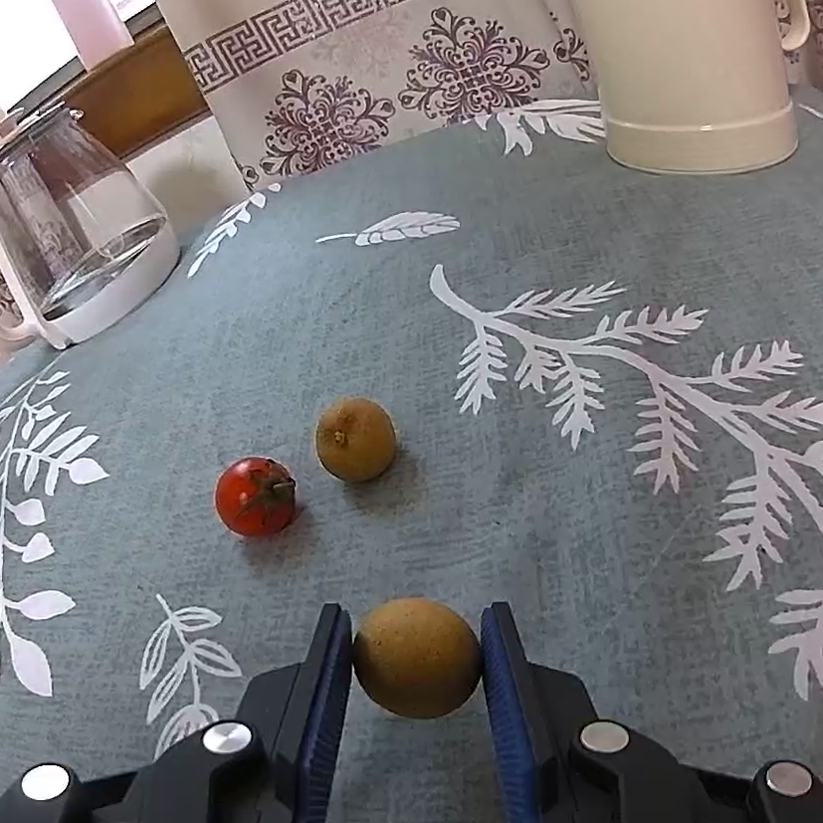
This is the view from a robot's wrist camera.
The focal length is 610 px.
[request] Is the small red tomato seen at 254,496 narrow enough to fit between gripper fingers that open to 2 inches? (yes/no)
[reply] yes
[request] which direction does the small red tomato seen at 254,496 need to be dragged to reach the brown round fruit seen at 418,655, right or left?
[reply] right
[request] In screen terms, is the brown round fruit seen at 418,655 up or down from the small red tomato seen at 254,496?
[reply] down
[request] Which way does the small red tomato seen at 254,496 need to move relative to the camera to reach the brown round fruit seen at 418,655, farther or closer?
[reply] closer
